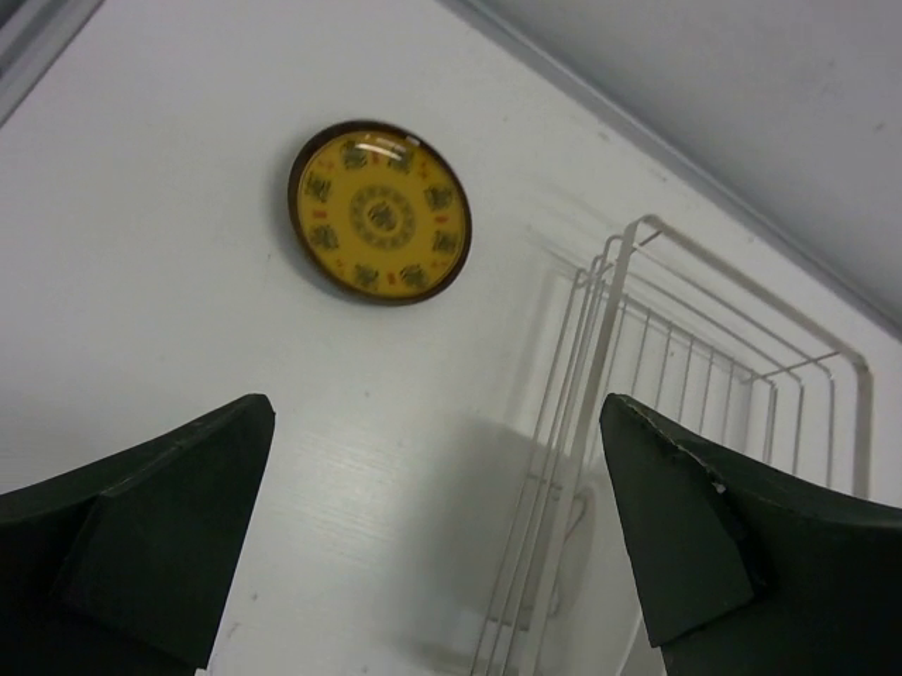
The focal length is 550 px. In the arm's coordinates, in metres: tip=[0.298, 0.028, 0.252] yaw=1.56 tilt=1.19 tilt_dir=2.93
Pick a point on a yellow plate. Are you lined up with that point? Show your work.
Yellow plate: at (381, 213)
Spot straight below the gripper: (282, 454)
Gap right in the picture ~ 0.059 m
Gap up in the picture ~ 0.186 m
Picture right, in the arm's axes = (cos(yaw), sin(yaw)) = (cos(1.56), sin(1.56)) = (0.011, 1.000)
Picture up, in the arm's axes = (-sin(yaw), cos(yaw)) = (-1.000, 0.011)
Move = gap right * picture right + gap up * picture up = 0.059 * (0.011, 1.000) + 0.186 * (-1.000, 0.011) = (-0.185, 0.061) m
New position = tip + move = (0.298, 0.028) + (-0.185, 0.061) = (0.113, 0.089) m
Distance to move = sqrt((-0.185)**2 + 0.061**2) = 0.195 m
Lined up (within 0.02 m)? 0.195 >= 0.02, so no
